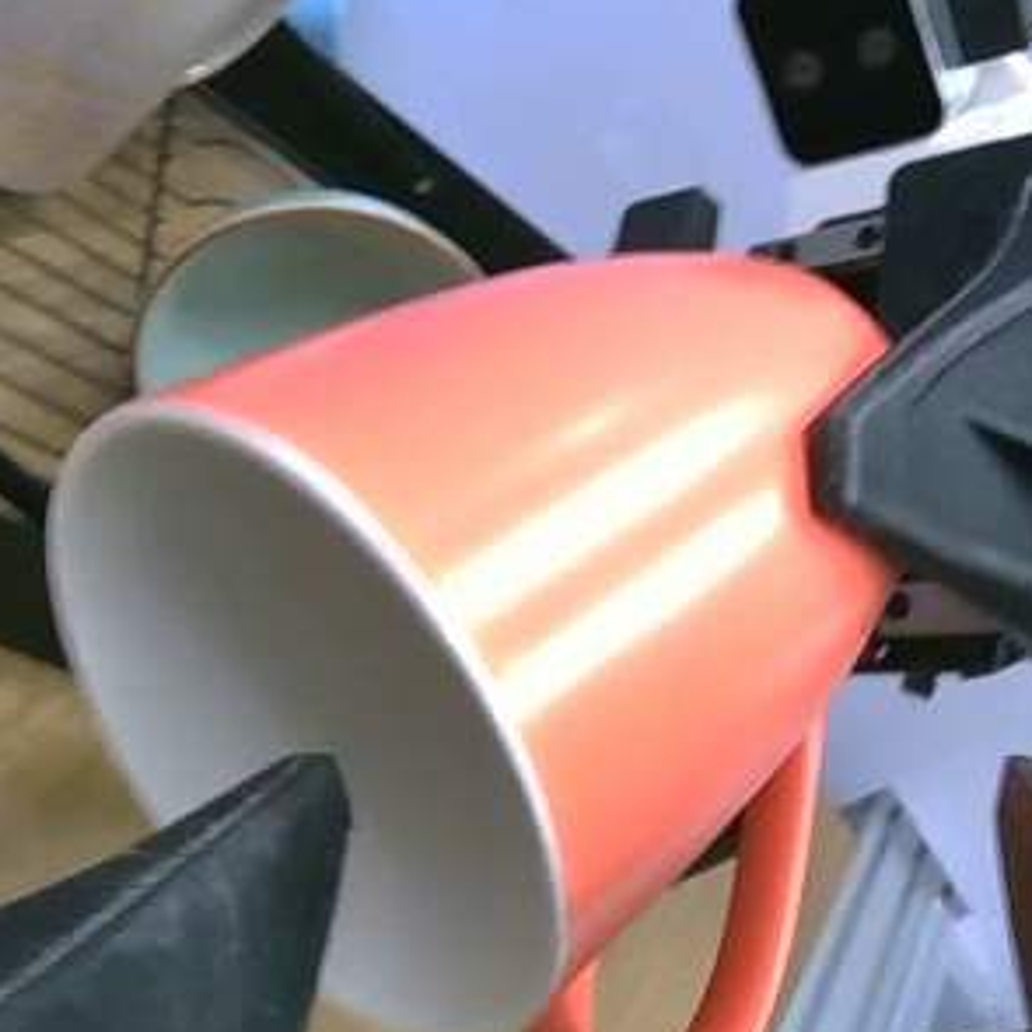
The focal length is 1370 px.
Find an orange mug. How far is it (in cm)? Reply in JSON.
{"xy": [488, 547], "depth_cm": 12.9}
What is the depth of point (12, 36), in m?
0.38
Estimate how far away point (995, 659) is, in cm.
24.9
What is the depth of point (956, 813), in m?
0.80
